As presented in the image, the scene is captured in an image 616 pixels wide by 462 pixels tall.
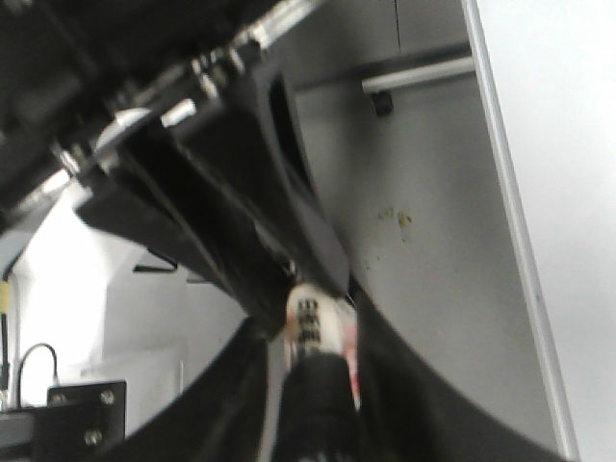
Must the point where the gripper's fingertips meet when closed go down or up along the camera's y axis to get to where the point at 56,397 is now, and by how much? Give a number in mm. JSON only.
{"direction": "down", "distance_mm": 93}

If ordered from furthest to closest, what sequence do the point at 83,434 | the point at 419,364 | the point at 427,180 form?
the point at 427,180 > the point at 83,434 > the point at 419,364

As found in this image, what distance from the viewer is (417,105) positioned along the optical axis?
3.937 ft

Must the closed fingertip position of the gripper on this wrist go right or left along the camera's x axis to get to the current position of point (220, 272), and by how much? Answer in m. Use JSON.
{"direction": "left", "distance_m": 0.029}

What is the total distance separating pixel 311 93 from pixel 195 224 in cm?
118.8

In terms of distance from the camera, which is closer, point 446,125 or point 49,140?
point 49,140

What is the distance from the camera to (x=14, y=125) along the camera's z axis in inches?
4.15

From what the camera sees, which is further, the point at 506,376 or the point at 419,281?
the point at 419,281

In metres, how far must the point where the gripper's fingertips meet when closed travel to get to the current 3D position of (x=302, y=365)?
0.008

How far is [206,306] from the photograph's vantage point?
24.33 inches

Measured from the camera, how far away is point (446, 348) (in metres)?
1.010

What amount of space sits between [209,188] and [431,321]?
0.975 metres

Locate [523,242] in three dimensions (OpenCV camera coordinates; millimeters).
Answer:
(181, 18, 396)

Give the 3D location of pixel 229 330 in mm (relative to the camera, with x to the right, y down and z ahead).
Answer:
(-104, 152, 652)

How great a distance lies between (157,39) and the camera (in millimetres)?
101

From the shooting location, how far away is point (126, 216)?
0.130 m

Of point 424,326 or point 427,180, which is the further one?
point 427,180

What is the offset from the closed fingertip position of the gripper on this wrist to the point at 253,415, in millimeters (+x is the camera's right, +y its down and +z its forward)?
(-13, 6, -24)

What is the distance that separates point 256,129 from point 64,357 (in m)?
0.447

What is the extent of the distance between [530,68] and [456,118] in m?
0.803

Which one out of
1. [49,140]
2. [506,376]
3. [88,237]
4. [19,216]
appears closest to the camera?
[49,140]

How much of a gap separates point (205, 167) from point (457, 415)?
8.2 cm

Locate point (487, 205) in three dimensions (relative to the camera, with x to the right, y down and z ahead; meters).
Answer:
(0.414, -0.033, 1.082)

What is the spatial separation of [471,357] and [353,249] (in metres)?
0.347

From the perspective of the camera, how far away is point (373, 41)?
1.068 meters

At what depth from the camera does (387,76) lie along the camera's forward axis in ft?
3.773

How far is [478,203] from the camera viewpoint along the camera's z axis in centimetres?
108.9
